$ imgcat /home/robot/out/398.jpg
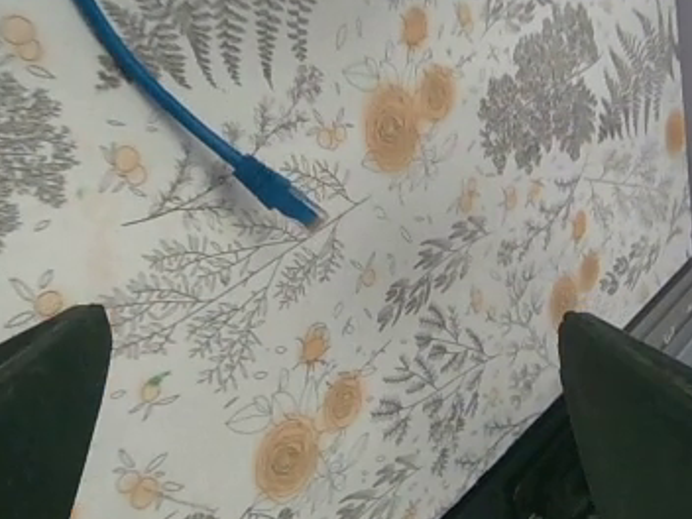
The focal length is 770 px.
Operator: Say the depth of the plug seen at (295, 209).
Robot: 0.320 m
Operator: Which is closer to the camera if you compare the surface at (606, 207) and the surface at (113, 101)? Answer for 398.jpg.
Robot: the surface at (113, 101)
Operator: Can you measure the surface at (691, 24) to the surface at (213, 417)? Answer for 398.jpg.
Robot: 0.563 m
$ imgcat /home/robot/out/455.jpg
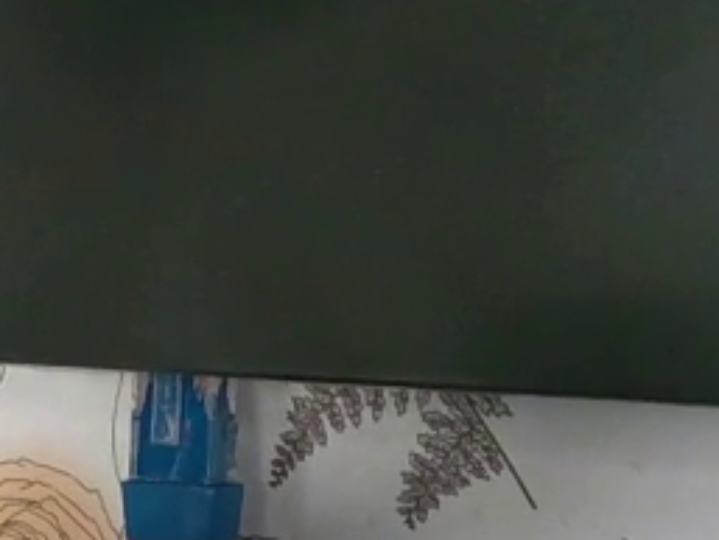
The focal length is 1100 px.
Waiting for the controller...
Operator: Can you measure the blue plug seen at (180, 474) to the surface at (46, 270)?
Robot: 0.031 m
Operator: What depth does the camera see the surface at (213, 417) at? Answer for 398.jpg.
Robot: 0.337 m
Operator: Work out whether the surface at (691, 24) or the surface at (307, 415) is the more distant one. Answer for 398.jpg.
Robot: the surface at (691, 24)
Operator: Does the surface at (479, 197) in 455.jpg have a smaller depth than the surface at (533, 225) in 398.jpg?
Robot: yep
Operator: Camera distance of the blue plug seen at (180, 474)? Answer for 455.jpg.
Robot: 0.137 m
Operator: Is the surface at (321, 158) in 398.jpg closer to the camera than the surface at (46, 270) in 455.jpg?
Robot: nope
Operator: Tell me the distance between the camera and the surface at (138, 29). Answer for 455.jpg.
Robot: 0.131 m
